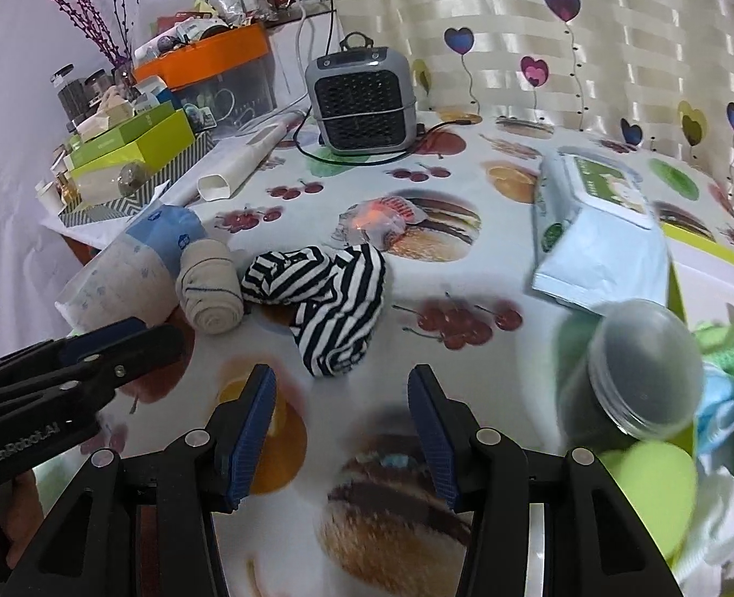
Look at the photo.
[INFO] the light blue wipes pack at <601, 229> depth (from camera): 16.1 cm
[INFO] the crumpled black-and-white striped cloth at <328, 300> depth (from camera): 20.6 cm
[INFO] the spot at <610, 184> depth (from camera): 18.0 cm
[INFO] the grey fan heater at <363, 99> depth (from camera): 32.2 cm
